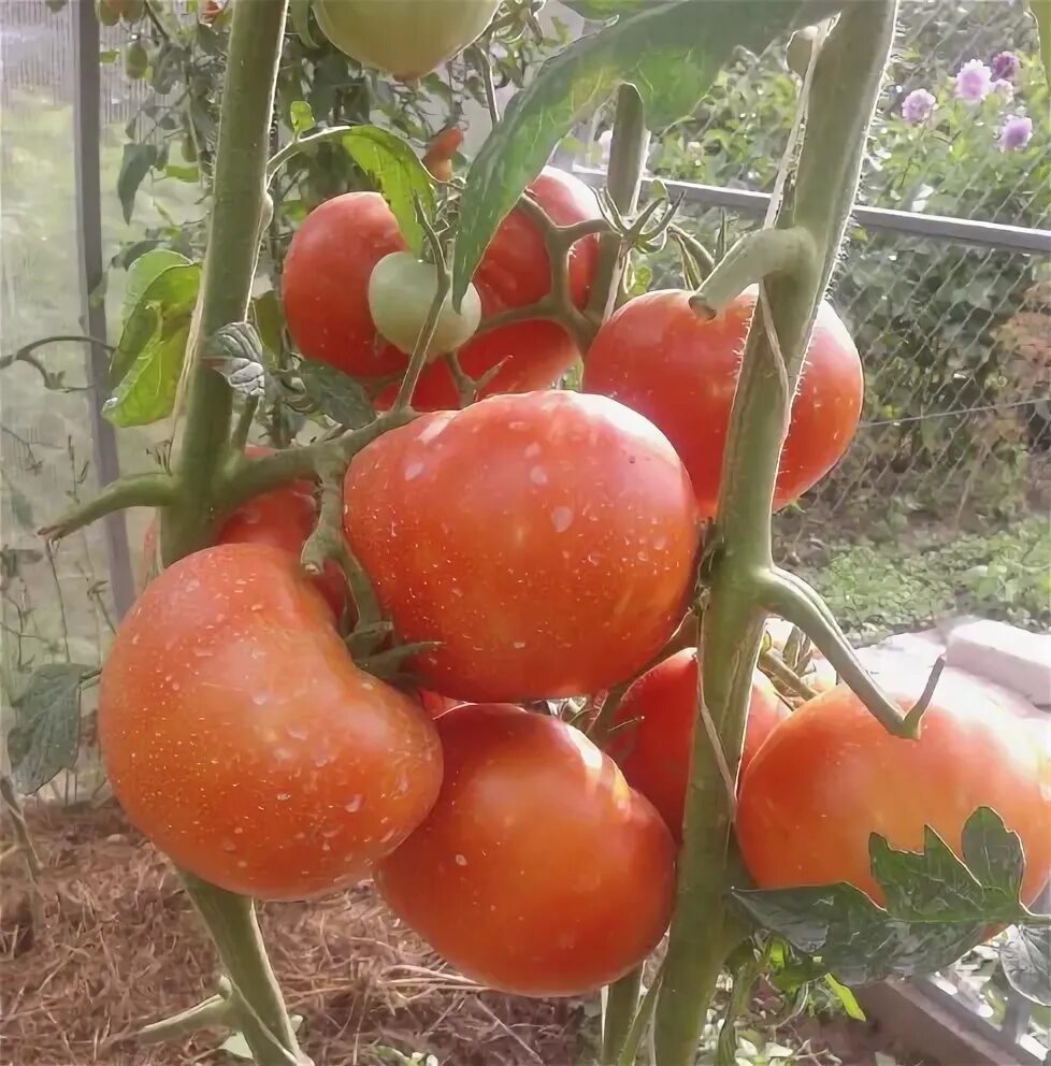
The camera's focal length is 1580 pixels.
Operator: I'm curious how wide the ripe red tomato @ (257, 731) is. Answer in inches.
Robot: Around 3.5 inches
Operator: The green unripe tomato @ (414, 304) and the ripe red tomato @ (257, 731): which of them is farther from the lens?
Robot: The green unripe tomato
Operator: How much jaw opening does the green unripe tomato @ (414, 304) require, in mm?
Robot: Around 33 millimeters
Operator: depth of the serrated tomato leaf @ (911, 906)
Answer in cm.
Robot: Around 38.7 centimeters
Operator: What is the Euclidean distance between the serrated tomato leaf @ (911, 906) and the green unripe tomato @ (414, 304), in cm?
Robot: Around 20.9 centimeters
